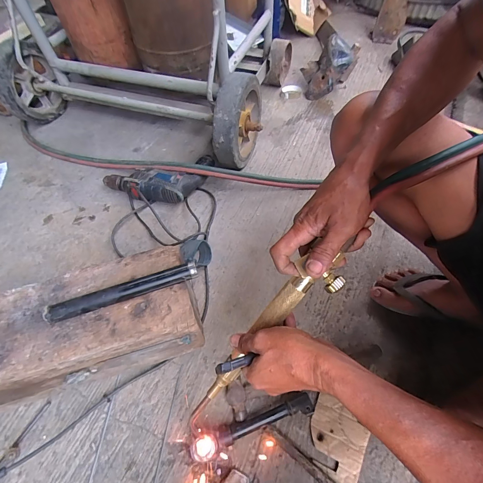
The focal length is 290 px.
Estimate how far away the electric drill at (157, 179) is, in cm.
79.2
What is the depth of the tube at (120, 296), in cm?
45.4
